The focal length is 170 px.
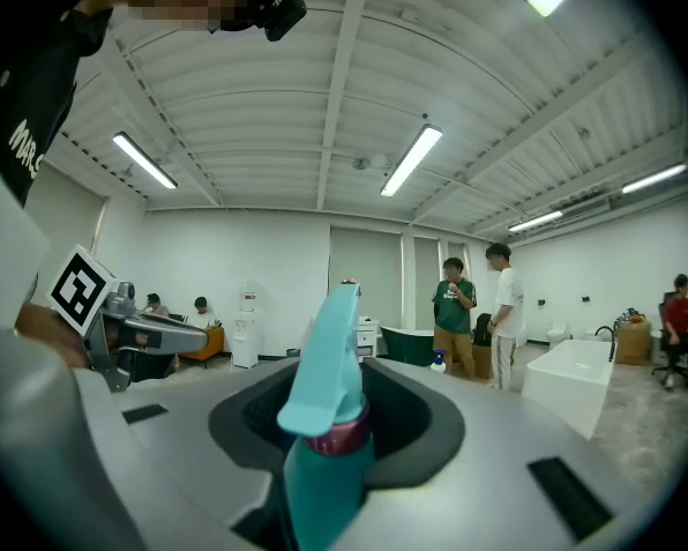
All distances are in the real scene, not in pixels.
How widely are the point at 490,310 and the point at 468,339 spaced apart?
9.584 feet

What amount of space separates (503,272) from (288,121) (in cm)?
267.4

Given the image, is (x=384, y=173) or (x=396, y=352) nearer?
(x=384, y=173)

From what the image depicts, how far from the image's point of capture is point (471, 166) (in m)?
1.768

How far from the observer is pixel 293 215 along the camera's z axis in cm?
305.3

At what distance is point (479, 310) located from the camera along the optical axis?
352.6 centimetres

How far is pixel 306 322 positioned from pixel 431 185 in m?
3.004

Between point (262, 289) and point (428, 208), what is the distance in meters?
3.172

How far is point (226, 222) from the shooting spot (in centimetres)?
279.3

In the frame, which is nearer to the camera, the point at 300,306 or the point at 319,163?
the point at 319,163

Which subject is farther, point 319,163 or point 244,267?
point 244,267

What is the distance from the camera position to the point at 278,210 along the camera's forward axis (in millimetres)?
3008

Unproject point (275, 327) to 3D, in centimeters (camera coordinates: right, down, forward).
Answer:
(-114.9, 87.2, 273.9)

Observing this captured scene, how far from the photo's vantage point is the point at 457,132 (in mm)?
1353

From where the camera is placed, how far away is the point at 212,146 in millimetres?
1526

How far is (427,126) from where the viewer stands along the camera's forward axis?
1.116 meters

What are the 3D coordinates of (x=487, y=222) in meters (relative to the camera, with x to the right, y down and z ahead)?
(3.011, -1.110, 2.978)

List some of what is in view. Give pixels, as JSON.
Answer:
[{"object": "teal plastic spray bottle", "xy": [320, 485]}]
